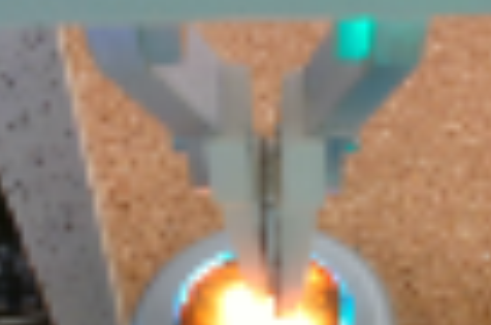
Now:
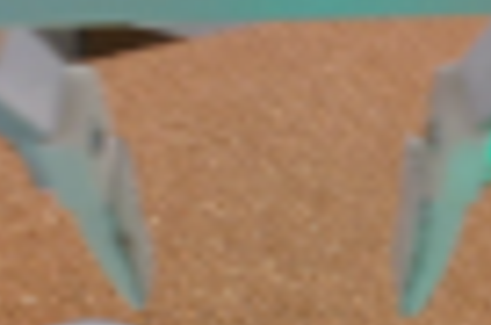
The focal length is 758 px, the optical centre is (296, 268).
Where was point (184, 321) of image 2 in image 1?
[403, 254]
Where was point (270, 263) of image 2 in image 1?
out of view
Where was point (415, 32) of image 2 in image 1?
out of view
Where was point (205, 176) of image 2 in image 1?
[454, 92]
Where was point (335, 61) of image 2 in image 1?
out of view
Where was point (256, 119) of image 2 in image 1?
out of view
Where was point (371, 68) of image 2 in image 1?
out of view
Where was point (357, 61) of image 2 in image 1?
out of view
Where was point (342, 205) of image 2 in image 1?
out of view
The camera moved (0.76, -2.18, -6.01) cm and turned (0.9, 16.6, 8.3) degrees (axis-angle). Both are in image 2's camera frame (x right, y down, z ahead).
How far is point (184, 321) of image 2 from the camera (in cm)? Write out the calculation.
Match in image 1: (403, 254)
Lens distortion: small
Without the rotation = (403, 254) rotated by (-0.9, -16.6, -8.3) degrees = (180, 267)
Shift in y = 267 − 321 = -54 px
Pixels from centre = 267 − 268 = -1 px
Depth = (focal length × move down − pixels from centre × move ahead) / shift = (758 × (-2.18) − (-1) × (-6.01)) / (-54) = (-1652.44 − 6.01) / (-54) = -1658.45 / (-54) = 30.7 cm
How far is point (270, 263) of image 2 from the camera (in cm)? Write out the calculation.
Match in image 1: out of view, so can't triangulate
Depth by eye ≈ 33.0 cm
